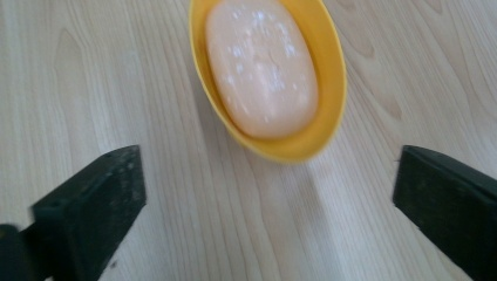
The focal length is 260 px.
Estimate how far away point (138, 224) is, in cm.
17.2
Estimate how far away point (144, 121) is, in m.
0.187
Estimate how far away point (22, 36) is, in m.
0.207
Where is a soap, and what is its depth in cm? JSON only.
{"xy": [258, 50], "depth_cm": 14.8}
